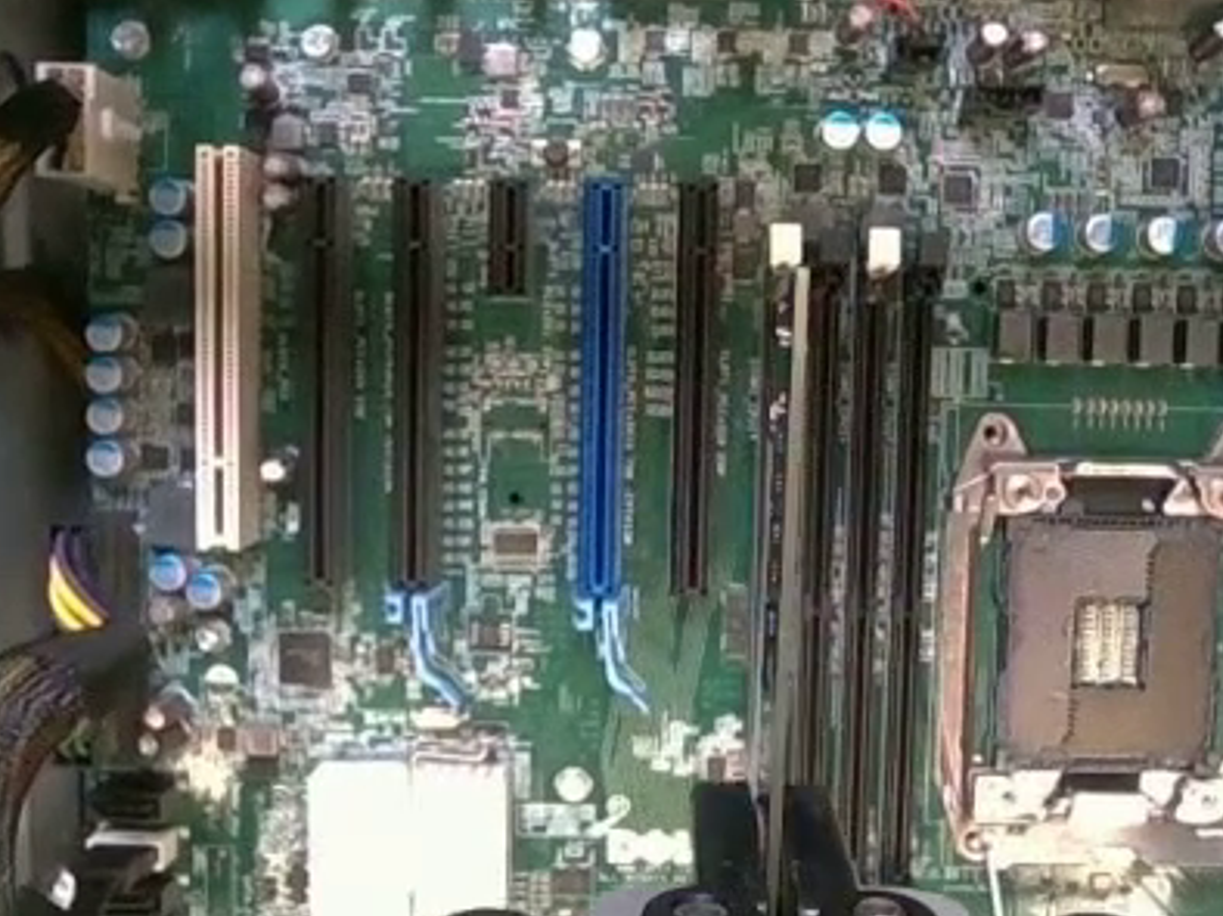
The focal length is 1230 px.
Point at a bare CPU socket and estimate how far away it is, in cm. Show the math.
Location: (1106, 622)
Edge pixels: (1104, 767), (1116, 522)
Size in pixels = √((1116 - 1104)² + (767 - 522)²) = 245 px
Actual size ≈ 5.6 cm
Distance from the camera = focal length × actual size / size in pixels = 1230 × 5.6 / 245 = 28.1 cm
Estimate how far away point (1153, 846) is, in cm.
27.5
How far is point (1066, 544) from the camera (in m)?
0.273
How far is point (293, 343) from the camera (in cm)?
27.2
